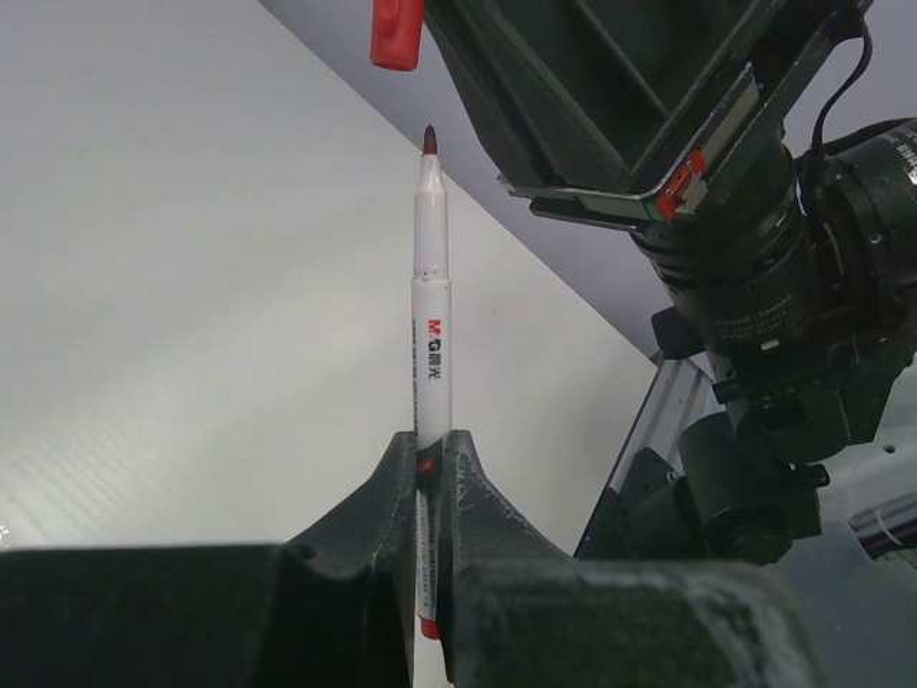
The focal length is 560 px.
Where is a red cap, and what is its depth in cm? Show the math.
Position in the image: (403, 27)
Opposite edges: (373, 32), (420, 36)
Size in the image = √((420 - 373)² + (36 - 32)²) = 47 px
True size ≈ 1.1 cm
Depth = focal length · true size / size in the image = 560 · 1.1 / 47 = 13.1 cm
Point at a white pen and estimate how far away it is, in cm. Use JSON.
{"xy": [431, 287], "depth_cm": 13.9}
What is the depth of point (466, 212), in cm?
61.9
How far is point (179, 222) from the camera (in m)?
0.399
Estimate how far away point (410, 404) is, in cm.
40.8
